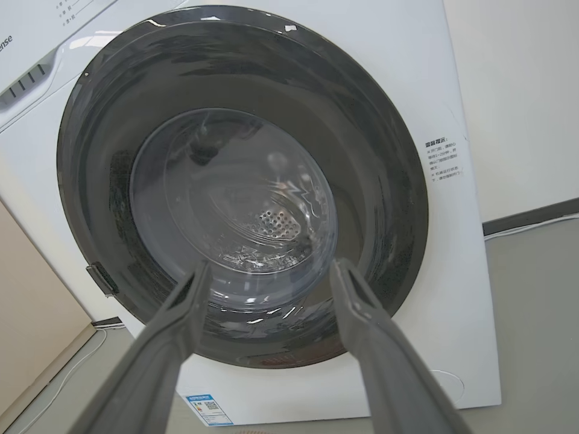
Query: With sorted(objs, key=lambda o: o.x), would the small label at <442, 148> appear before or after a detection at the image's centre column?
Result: after
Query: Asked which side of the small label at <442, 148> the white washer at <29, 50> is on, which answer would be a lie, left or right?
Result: right
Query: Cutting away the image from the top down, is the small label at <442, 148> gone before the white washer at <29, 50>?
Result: no
